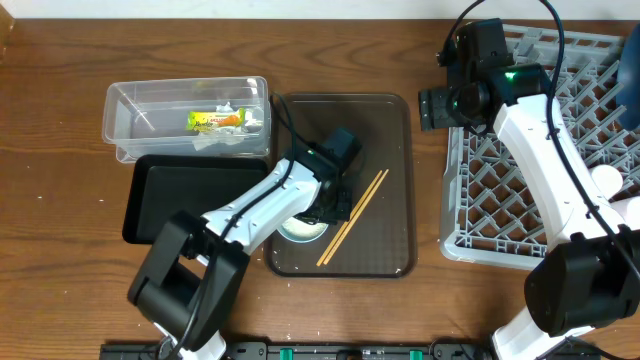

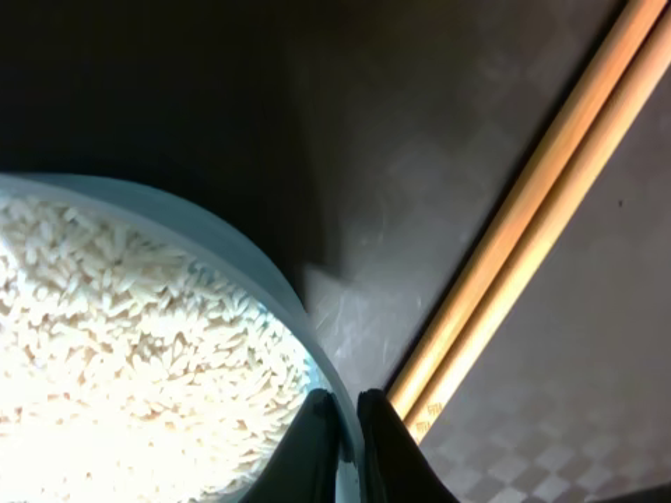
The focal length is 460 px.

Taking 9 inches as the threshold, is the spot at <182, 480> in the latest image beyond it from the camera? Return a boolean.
false
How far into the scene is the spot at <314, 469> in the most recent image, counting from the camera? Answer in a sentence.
The camera sees the spot at <314, 469> in the most recent image at a depth of 2.5 inches.
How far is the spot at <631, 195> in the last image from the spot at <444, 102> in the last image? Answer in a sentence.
The spot at <631, 195> in the last image and the spot at <444, 102> in the last image sit about 2.3 inches from each other.
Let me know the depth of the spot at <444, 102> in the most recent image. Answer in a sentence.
The spot at <444, 102> in the most recent image is at a depth of 4.0 inches.
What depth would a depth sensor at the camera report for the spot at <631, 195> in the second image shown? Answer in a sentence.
The depth of the spot at <631, 195> in the second image shown is 4.7 inches.
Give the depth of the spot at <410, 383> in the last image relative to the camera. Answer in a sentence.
Relative to the camera, the spot at <410, 383> in the last image sits at a depth of 5.3 inches.
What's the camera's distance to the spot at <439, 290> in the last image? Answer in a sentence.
Relative to the camera, the spot at <439, 290> in the last image sits at a depth of 4.8 inches.
